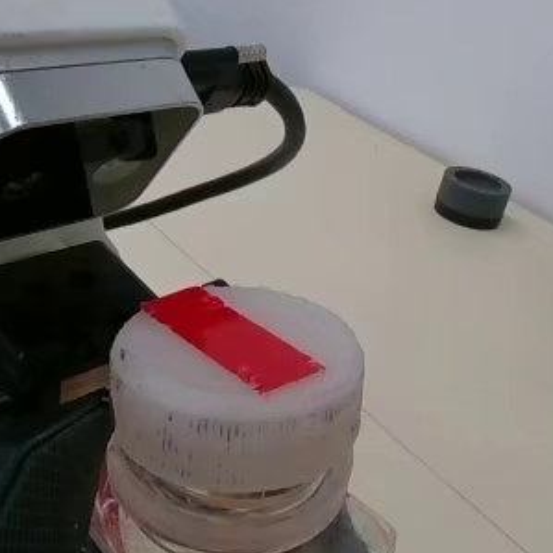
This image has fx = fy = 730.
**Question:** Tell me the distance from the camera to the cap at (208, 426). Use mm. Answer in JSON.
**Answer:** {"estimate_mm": 101}

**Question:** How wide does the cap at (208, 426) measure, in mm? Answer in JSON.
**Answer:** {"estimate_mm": 38}

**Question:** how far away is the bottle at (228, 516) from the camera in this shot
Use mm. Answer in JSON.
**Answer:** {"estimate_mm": 110}

